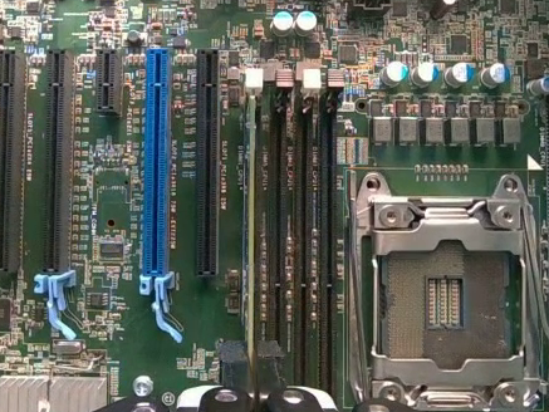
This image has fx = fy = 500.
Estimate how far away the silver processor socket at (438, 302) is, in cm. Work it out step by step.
Physical size ≈ 6.8 cm
Edge pixels: (374, 308), (541, 294)
Size in the image = √((541 − 374)² + (308 − 294)²) = 168 px
Distance = focal length × physical size / size in the image = 500 × 6.8 / 168 = 20.2 cm
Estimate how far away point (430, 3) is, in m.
0.21
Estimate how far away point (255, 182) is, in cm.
20.0
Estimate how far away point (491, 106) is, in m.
0.20
